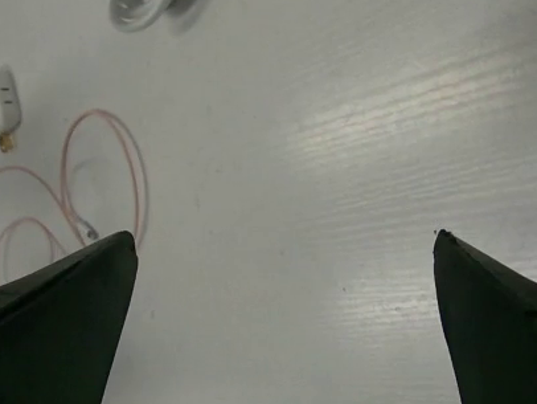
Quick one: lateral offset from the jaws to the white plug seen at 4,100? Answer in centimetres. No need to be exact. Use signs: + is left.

27

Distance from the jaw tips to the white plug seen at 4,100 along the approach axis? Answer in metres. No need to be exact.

0.28

